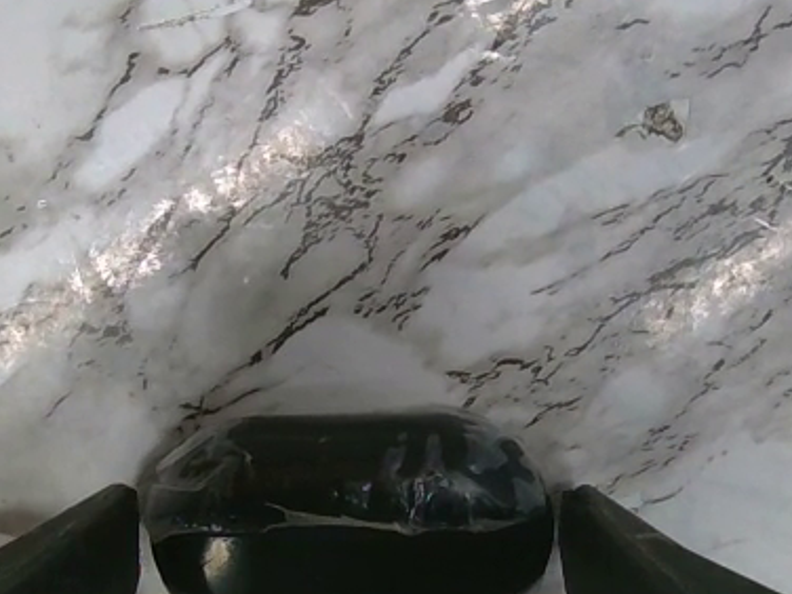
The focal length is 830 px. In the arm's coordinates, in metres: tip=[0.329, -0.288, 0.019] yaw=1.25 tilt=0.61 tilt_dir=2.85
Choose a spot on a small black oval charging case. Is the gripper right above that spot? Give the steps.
Small black oval charging case: at (310, 525)
Spot straight below the gripper: (349, 503)
Offset right in the image ≈ -0.004 m
Offset up in the image ≈ 0.006 m (as if seen from straight overhead; perspective puts the point's pixel below the landing spot)
Image right, in the arm's axes = (cos(yaw), sin(yaw)) = (cos(1.25), sin(1.25)) = (0.315, 0.949)
Image up, in the arm's axes = (-sin(yaw), cos(yaw)) = (-0.949, 0.315)
Move = offset right × image right + offset up × image up = -0.004 × (0.315, 0.949) + 0.006 × (-0.949, 0.315) = (-0.007, -0.002) m
Target = tip + move = (0.329, -0.288) + (-0.007, -0.002) = (0.322, -0.290) m
Distance to move = √((-0.007)² + (-0.002)²) = 0.007 m
Lined up (within 0.02 m)? 0.007 < 0.02, so yes
